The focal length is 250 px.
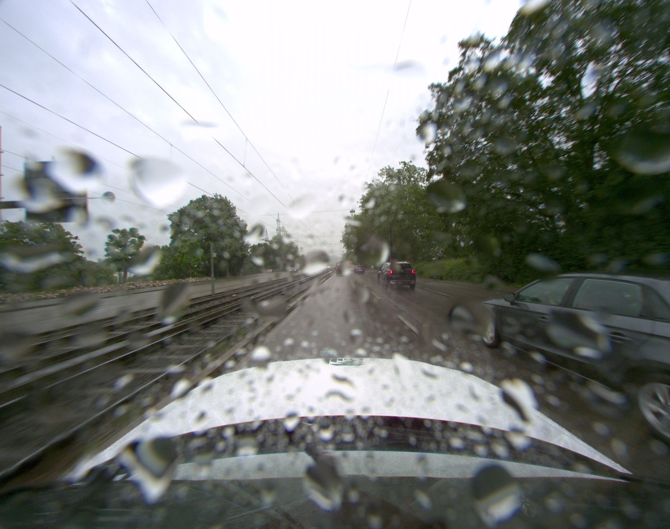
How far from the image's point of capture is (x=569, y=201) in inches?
399

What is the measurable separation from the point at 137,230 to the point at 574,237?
3532 centimetres

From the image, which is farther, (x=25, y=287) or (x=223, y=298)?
(x=25, y=287)

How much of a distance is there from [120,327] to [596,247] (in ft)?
53.8

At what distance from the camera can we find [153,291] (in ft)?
78.5

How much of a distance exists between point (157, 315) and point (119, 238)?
79.7 feet

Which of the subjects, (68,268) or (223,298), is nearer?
(223,298)

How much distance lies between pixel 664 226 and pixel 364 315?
900 cm

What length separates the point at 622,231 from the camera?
26.9 ft

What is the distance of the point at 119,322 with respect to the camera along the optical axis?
9003 millimetres

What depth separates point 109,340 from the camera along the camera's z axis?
6352 mm

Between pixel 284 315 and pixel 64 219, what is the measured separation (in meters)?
16.5

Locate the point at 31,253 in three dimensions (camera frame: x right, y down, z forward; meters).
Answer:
(-35.51, -1.07, 28.85)

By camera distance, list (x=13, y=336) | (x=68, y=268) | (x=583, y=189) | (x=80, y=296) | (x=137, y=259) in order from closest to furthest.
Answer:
(x=13, y=336) → (x=583, y=189) → (x=80, y=296) → (x=137, y=259) → (x=68, y=268)

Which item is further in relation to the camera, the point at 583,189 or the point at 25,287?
the point at 25,287

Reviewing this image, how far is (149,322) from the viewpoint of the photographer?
9.02 m

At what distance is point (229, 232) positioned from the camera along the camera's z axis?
4567cm

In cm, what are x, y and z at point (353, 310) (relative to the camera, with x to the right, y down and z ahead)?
(48, 156, 844)

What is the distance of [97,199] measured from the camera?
45.8 ft

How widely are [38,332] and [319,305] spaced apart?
9.11m

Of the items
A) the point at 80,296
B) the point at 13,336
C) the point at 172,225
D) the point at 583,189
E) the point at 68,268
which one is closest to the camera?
the point at 13,336

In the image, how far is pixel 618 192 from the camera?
7591mm

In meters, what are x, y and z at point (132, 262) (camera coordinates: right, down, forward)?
(-21.94, -0.06, 26.50)
